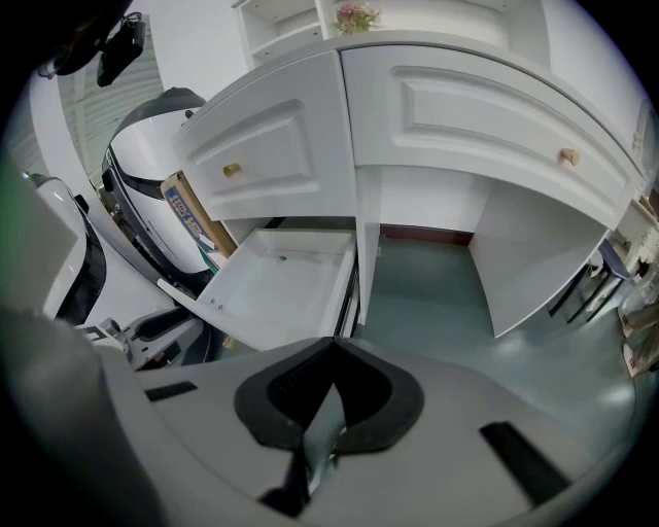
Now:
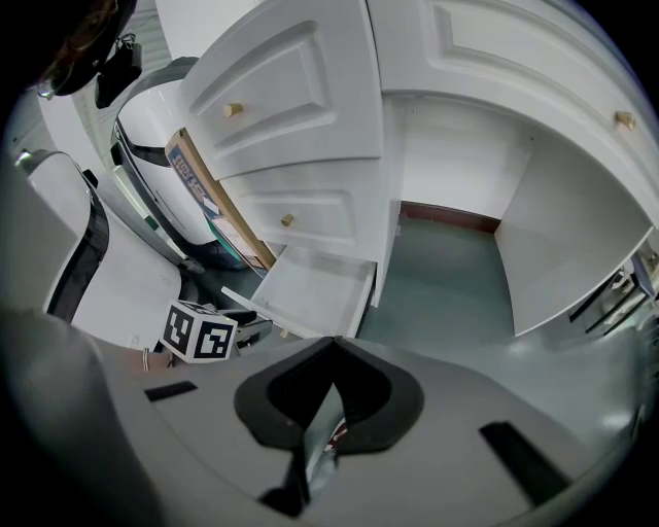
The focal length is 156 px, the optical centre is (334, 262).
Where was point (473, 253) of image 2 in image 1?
[449, 266]
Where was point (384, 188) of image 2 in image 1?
[359, 235]
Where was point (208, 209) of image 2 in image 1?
[203, 244]
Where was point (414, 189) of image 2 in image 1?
[392, 212]
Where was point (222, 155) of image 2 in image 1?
[220, 202]
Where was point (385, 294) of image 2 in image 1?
[371, 312]
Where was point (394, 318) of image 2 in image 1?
[381, 333]
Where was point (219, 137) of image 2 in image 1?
[218, 187]
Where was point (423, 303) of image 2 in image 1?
[406, 316]
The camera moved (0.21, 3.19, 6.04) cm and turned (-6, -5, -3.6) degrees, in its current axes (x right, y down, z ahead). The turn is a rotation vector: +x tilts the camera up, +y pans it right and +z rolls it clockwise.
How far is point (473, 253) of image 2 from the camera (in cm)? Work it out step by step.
Same point in image 1: (449, 266)
Lens distortion: too large to triangulate
Depth by eye ≈ 61.7 cm
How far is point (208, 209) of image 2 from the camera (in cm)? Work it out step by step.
Same point in image 1: (203, 244)
Lens distortion: too large to triangulate
Depth by eye ≈ 39.2 cm
